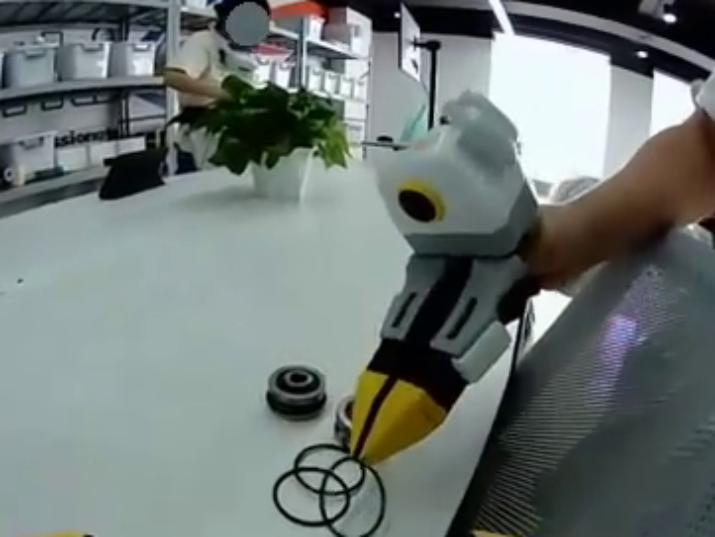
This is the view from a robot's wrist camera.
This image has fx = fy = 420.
<question>Say how far the spot at [307, 18] is from the spot at [183, 474]. (Unit: inches) Format: JSON</question>
<answer>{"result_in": 166.4}</answer>
<question>Distance of the spot at [502, 387] from the lens, in inches? Format: JSON</question>
<answer>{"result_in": 13.4}</answer>
<question>Give me the depth of the spot at [143, 250]. (Unit: inches) Format: JSON</question>
<answer>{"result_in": 23.0}</answer>
<question>The spot at [488, 195] and the spot at [307, 18]: which is further from the camera? Format: JSON</question>
<answer>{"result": "spot at [307, 18]"}</answer>
<question>Which of the spot at [34, 141] and the spot at [183, 474] is the camera farther from? Format: JSON</question>
<answer>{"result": "spot at [34, 141]"}</answer>
<question>Estimate, in the real 3D scene, the distance from the spot at [34, 141] to the spot at [143, 250]. (Unit: inches) Format: JSON</question>
<answer>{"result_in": 80.2}</answer>
<question>I'd like the distance from the camera to the spot at [264, 452]. (Unit: inches) Format: JSON</question>
<answer>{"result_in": 9.5}</answer>
